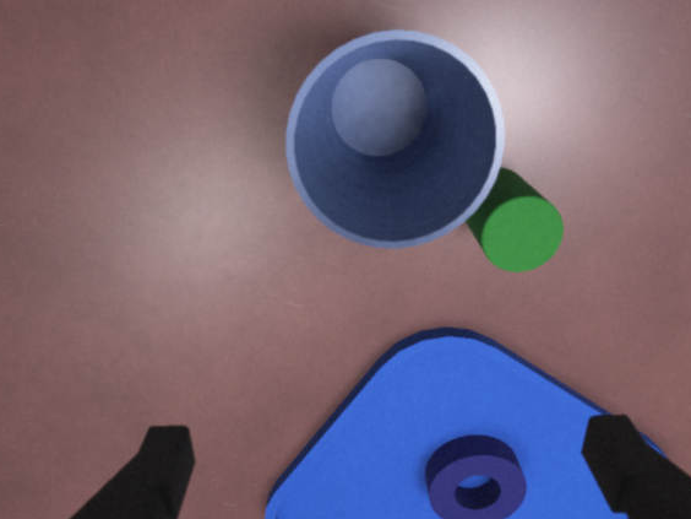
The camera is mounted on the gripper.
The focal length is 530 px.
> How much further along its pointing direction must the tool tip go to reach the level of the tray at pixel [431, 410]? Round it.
0.17 meters
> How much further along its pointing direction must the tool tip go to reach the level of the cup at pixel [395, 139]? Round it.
0.18 meters
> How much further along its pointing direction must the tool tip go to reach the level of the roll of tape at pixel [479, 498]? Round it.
0.16 meters
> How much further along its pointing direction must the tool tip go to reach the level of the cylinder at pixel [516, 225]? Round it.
0.13 meters
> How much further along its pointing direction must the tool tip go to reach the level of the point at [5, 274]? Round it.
0.18 meters
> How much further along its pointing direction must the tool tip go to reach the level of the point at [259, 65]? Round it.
0.18 meters
